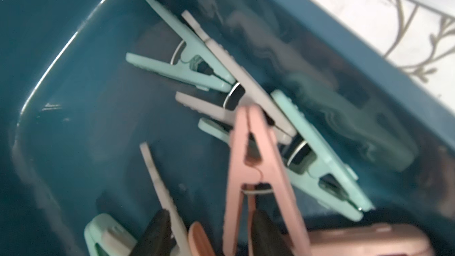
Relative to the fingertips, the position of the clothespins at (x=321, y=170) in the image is higher.
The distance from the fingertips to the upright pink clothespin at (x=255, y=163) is 1.3 inches.
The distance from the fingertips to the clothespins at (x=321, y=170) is 2.0 inches.
